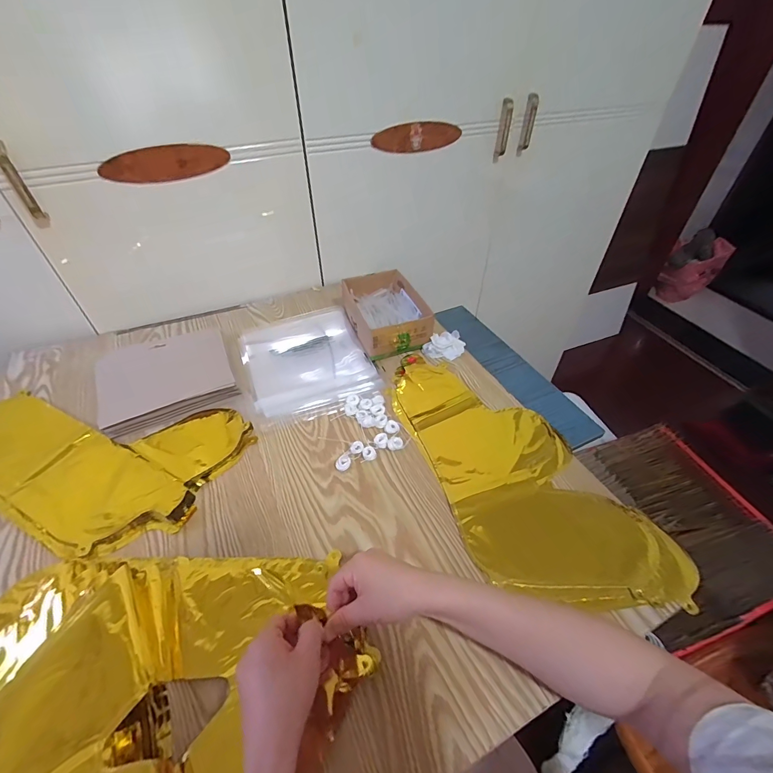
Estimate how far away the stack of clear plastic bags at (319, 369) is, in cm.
69.6
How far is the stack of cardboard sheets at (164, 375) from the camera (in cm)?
61.6
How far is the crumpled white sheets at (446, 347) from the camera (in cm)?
67.5
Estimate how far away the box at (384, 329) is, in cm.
72.0
